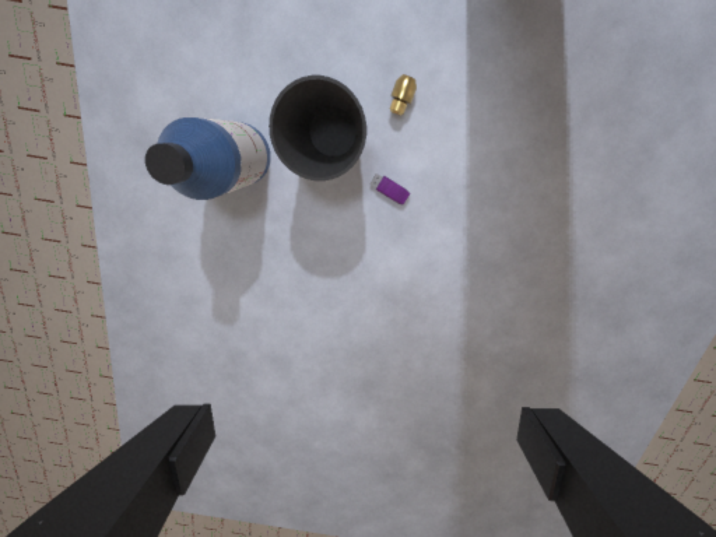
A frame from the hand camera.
> Depth estimate for the cup at pixel (318, 127), please. (in cm) Return JSON.
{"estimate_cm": 38.7}
> How far into the scene is the plug at pixel (390, 189), counting from the camera? (in cm) Return JSON.
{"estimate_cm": 40.1}
> Give me the depth of point (357, 62). (in cm) Return JSON.
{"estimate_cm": 36.6}
> Of the bottle at pixel (207, 157) and point (399, 190), which is a longer way from the camera? Return JSON.
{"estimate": "point (399, 190)"}
> Which is more close to camera, point (287, 462) or point (483, 350)? Return JSON.
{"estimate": "point (483, 350)"}
> What's the z-distance of point (683, 139) from the camera? (in cm) Return JSON.
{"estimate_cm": 37.6}
> Farther one, point (341, 312) or point (284, 473)? Return JSON.
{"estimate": "point (284, 473)"}
